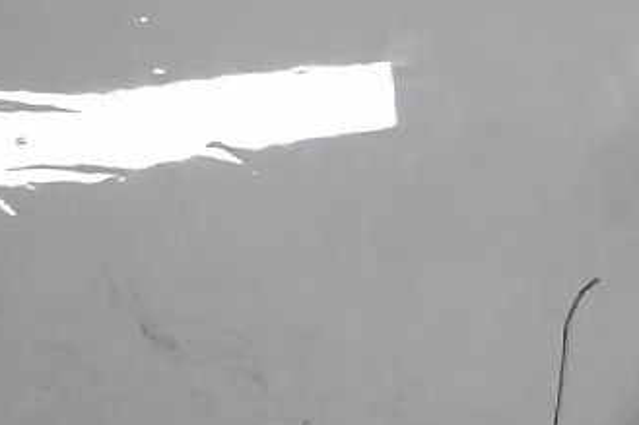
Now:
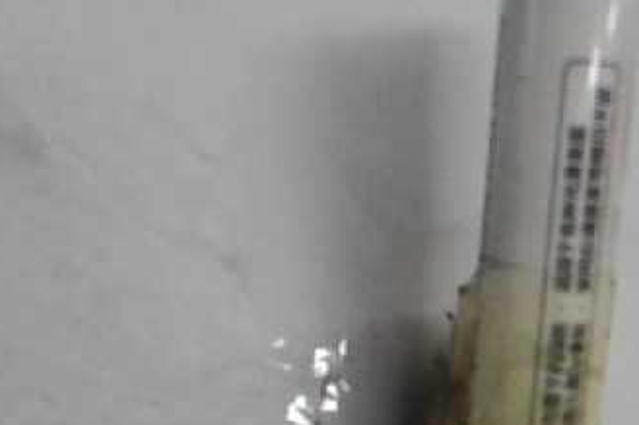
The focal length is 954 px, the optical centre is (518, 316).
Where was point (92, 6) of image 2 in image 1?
[192, 283]
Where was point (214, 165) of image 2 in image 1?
[246, 335]
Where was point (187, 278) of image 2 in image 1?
[243, 381]
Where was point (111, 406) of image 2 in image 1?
out of view
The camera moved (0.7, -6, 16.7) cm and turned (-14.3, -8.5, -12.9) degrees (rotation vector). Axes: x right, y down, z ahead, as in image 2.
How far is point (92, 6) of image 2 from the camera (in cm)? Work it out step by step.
Match in image 1: (192, 283)
Lens distortion: small
Corrected for the turn = (192, 283) rotated by (14.3, 8.5, 12.9) degrees = (374, -13)
Shift in x = 374 - 92 = 282 px
Pixels from centre = 374 - 518 = -144 px
Depth = (focal length * move right - pixels from centre * move ahead) / shift = (954 * 0.7 - (-144) * 16.7) / 282 = (667.8 - (-2404.8)) / 282 = 3072.6 / 282 = 10.9 cm
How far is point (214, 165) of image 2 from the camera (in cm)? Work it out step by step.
Match in image 1: (246, 335)
Lens distortion: small
Corrected for the turn = (246, 335) rotated by (14.3, 8.5, 12.9) degrees = (417, 51)
Shift in x = 417 - 214 = 203 px
Pixels from centre = 417 - 518 = -101 px
Depth = (focal length * move right - pixels from centre * move ahead) / shift = (954 * 0.7 - (-101) * 16.7) / 203 = (667.8 - (-1686.7)) / 203 = 2354.5 / 203 = 11.6 cm
